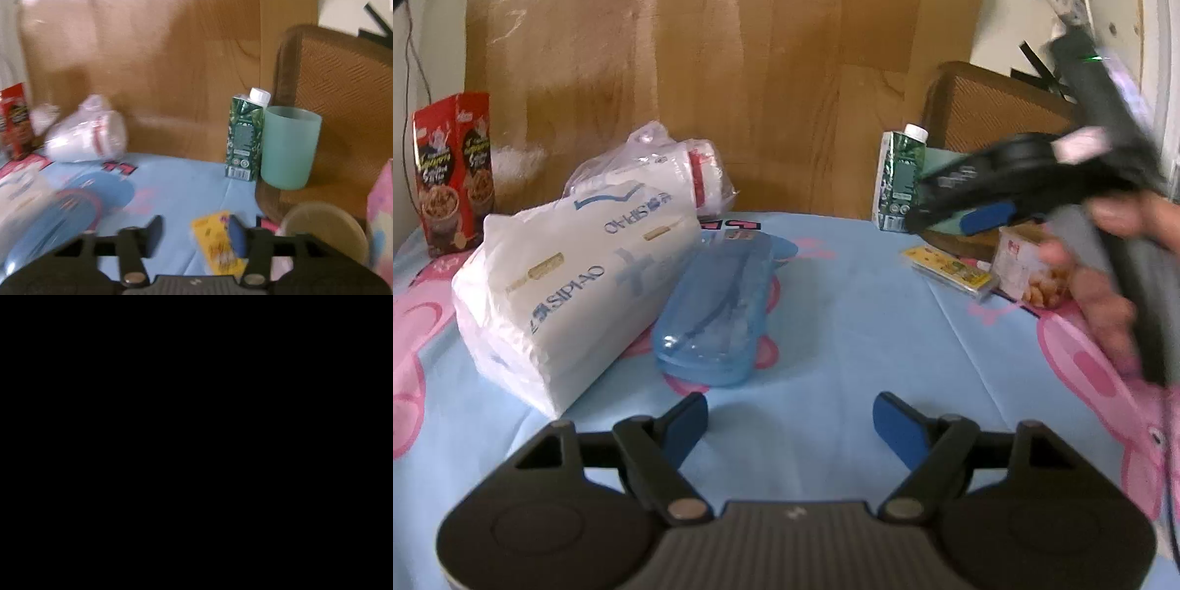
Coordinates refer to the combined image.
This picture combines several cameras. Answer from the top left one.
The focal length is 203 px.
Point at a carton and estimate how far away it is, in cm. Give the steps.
Pixel: (244, 138)
Edges: (227, 131), (262, 136)
Apparent size = sqrt((262 - 227)^2 + (136 - 131)^2) = 35 px
Real size: about 4.7 cm
Depth = focal length * real size / apparent size = 203 * 4.7 / 35 = 27.3 cm
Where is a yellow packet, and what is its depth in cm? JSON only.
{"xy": [215, 241], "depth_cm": 18.2}
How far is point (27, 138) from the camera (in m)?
0.38
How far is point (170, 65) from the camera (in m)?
0.31
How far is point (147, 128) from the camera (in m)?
0.40
